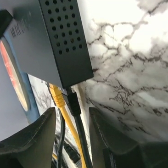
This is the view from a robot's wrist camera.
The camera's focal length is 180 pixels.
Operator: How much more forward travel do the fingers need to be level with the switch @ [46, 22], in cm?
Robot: 1.9 cm from the fingertips.
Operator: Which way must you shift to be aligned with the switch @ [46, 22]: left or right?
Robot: The answer is left.
